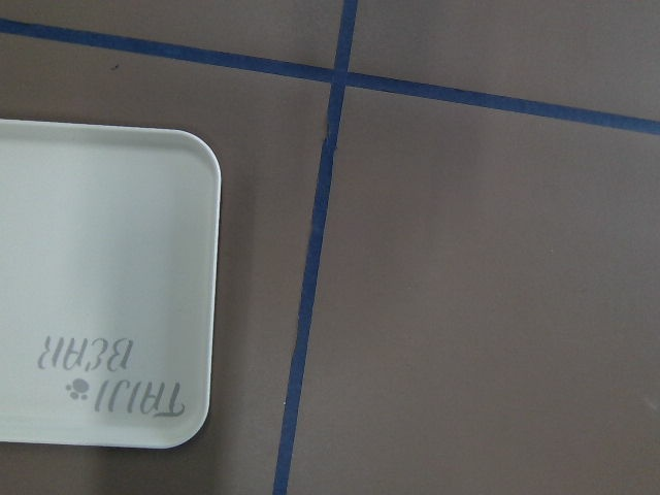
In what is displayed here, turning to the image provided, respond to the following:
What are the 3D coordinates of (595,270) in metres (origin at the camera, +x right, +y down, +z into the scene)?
(0.202, 0.019, 0.365)

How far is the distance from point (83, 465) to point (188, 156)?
0.781 ft

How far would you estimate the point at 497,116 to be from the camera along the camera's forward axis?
0.358 meters

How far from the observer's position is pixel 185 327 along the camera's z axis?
34.7 centimetres

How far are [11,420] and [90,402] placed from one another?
5.7cm

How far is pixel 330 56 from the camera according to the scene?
13.79 inches

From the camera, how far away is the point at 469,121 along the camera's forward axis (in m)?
0.357

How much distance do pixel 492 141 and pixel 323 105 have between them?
12.9 centimetres

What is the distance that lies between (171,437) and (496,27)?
38.6 cm

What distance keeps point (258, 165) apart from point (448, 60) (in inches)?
6.35

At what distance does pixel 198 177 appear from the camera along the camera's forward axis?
344mm

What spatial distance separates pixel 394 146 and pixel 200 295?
0.179 meters

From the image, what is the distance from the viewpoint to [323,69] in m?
0.350

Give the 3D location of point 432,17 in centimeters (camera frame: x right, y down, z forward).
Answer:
(7.5, -17.0, 35.4)

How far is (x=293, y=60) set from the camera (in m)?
0.349

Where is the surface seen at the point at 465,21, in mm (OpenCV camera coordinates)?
(100, -168, 355)

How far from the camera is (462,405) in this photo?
36.1cm

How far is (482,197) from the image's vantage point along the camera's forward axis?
1.177 feet
